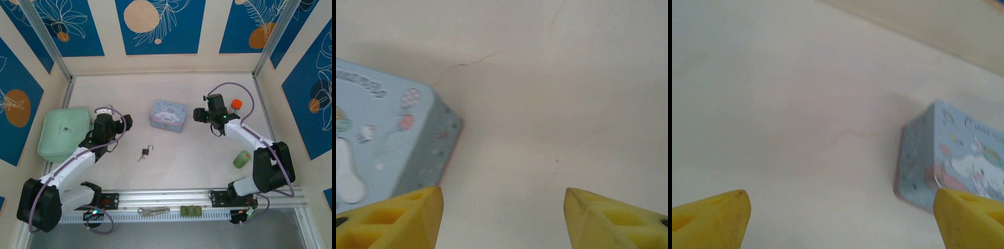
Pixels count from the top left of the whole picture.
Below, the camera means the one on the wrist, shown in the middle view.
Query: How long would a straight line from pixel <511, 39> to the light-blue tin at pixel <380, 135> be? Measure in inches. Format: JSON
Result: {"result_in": 7}
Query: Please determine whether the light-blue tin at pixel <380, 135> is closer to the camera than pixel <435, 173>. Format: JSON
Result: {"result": true}
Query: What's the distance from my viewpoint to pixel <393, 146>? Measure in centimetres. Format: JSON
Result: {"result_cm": 15}
